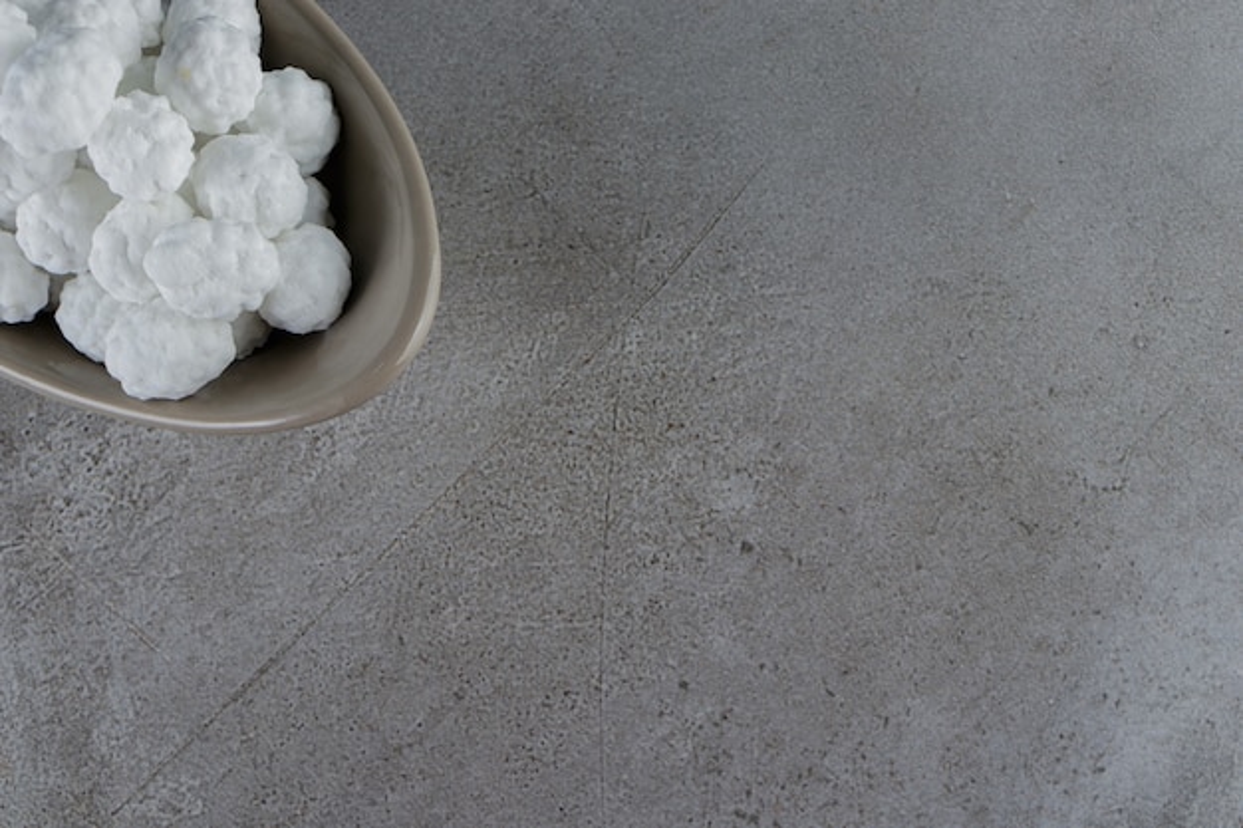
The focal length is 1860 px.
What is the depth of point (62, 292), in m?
0.336
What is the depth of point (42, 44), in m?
0.309
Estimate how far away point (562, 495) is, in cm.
41.5
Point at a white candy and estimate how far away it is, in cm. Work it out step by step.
Position in the image: (213, 267)
Edge pixels: (143, 263), (278, 273)
Apparent size = √((278 − 143)² + (273 − 263)²) = 135 px
Physical size ≈ 2.3 cm
Distance = focal length × physical size / apparent size = 1860 × 2.3 / 135 = 31.7 cm
